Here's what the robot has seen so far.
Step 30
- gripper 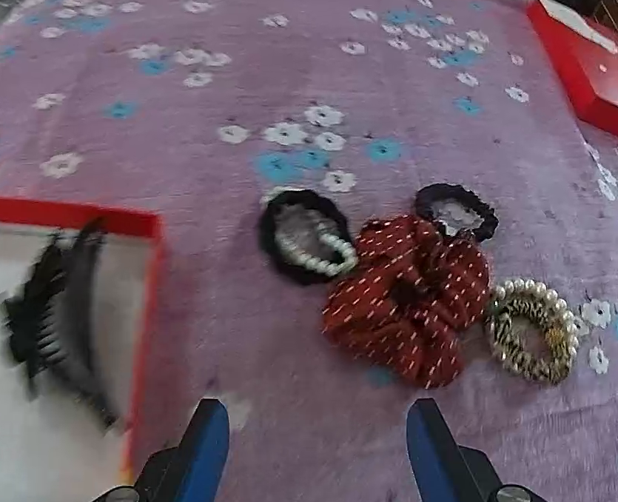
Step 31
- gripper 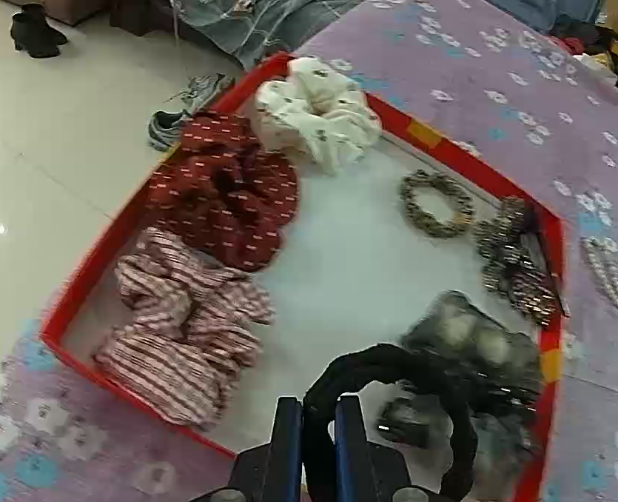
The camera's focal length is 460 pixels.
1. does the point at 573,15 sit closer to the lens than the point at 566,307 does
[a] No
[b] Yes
[a] No
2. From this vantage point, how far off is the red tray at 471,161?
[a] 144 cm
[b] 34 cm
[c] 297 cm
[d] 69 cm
[b] 34 cm
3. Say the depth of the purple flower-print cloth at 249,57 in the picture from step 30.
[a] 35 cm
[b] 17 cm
[a] 35 cm
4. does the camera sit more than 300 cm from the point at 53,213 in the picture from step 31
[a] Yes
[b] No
[b] No
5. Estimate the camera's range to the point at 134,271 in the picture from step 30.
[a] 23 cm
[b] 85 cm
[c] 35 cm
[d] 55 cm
[a] 23 cm
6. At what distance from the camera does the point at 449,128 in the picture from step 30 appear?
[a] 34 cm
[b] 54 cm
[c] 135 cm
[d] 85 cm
[a] 34 cm
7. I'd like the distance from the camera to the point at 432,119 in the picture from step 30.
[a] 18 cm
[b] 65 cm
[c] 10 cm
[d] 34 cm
[d] 34 cm
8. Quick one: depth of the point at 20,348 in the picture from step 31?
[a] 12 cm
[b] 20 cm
[b] 20 cm
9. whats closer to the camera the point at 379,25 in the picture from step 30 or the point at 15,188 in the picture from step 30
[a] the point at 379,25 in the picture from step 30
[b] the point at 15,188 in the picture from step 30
[b] the point at 15,188 in the picture from step 30
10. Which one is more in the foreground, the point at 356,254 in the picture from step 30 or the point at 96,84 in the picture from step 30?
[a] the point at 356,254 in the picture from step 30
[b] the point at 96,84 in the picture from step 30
[a] the point at 356,254 in the picture from step 30
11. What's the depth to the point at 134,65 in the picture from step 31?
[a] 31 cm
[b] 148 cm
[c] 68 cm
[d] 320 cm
[b] 148 cm
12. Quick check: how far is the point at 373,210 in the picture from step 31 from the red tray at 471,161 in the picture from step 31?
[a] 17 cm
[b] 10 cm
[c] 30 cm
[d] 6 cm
[b] 10 cm
